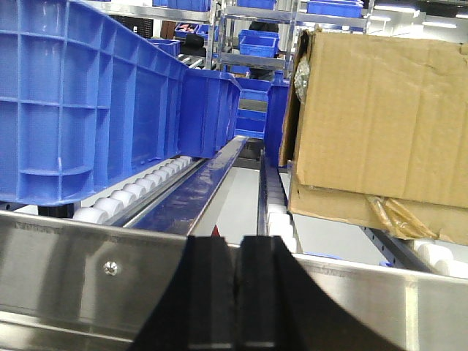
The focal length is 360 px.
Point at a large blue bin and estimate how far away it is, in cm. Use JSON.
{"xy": [280, 85], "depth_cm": 70.0}
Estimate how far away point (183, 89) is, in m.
0.70
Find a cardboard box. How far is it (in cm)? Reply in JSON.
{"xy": [379, 128], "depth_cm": 37.6}
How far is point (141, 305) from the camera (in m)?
0.23
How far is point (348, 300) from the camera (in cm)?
22.9
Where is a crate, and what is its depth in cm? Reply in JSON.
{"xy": [208, 110], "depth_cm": 71.0}
